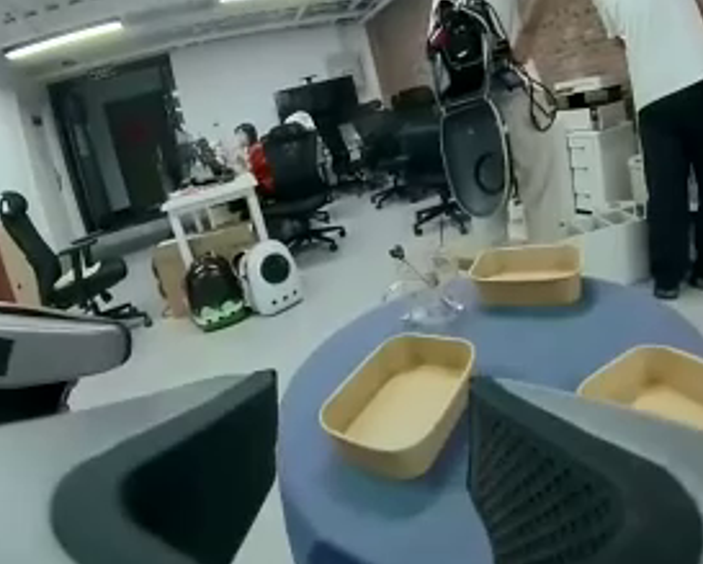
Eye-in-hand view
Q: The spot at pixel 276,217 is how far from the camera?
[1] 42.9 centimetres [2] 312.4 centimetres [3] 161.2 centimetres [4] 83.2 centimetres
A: [2] 312.4 centimetres
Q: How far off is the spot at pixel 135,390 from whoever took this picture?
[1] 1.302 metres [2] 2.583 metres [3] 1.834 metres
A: [3] 1.834 metres
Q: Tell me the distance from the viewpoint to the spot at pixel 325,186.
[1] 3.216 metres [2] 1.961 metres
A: [1] 3.216 metres
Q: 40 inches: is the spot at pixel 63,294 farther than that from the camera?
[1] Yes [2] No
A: [1] Yes
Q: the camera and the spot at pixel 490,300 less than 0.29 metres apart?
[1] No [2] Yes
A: [1] No
